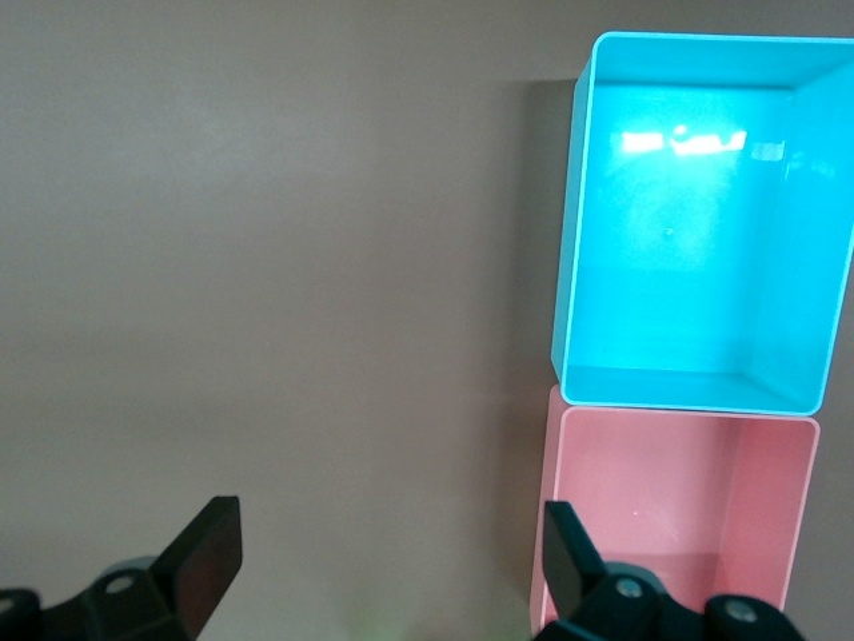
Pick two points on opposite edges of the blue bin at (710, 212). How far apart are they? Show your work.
Actual size ~ 32.0 cm
Edge pixels: (697, 408), (715, 36)
Size in the image = sqrt((715 - 697)**2 + (408 - 36)**2) = 372 px
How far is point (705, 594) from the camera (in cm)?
61.8
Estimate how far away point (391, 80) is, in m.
0.516
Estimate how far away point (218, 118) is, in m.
0.529
